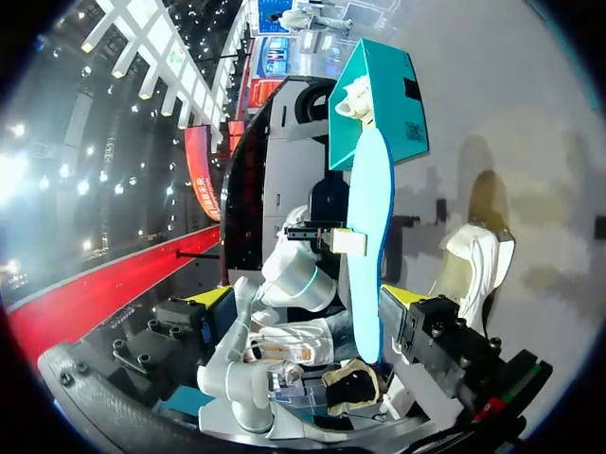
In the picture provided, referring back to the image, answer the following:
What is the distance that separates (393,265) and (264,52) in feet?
27.084

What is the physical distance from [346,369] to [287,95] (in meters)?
3.553

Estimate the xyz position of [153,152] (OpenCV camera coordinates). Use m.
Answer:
(-4.798, -2.040, 4.690)

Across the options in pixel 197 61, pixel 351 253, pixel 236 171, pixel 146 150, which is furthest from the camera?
pixel 197 61

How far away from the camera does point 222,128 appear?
6215 millimetres

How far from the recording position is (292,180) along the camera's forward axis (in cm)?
263.8

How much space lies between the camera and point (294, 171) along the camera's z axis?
2639mm

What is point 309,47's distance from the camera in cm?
452.1

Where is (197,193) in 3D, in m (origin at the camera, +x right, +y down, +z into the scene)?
(-3.720, -0.830, 6.056)

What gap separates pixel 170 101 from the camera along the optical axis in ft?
15.256

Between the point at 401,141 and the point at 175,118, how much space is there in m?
7.464

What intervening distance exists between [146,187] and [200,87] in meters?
4.226

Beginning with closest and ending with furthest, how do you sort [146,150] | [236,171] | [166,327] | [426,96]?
[166,327]
[426,96]
[236,171]
[146,150]

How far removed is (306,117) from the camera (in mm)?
2627

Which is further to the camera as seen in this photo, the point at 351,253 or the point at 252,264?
the point at 252,264

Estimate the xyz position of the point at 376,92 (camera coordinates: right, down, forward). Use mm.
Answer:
(143, -261, 341)

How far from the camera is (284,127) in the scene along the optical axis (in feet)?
8.457

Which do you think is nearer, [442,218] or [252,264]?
[442,218]

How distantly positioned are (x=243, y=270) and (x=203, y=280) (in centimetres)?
463.0

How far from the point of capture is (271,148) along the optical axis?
256.7cm

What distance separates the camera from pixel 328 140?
8.752ft

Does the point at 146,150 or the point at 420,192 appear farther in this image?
the point at 146,150

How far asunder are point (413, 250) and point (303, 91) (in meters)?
2.906
